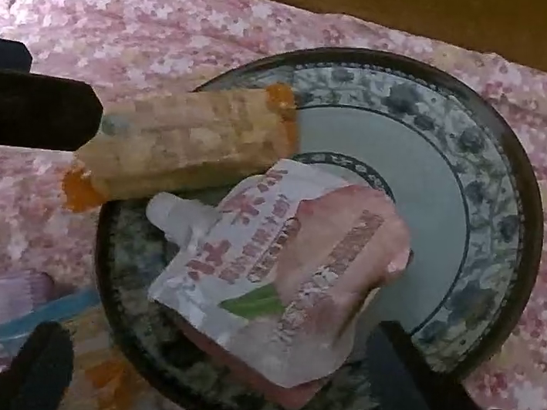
The orange-ended cracker pack at (190, 147) is where the pink-and-white spouted pouch at (283, 278) has to end up. Which way does it move, left or right?

Left

where is the blue-patterned plate at (476, 147) relative to the pink-and-white spouted pouch at (283, 278) in camera left/right, up/down, forward/back terms? Roughly is fine.

Right 9 centimetres, up 4 centimetres, forward 4 centimetres

To get the orange-ended cracker pack at (190, 147) to the pink-and-white spouted pouch at (283, 278), which way does it have to go in the frame: down or up?

Down

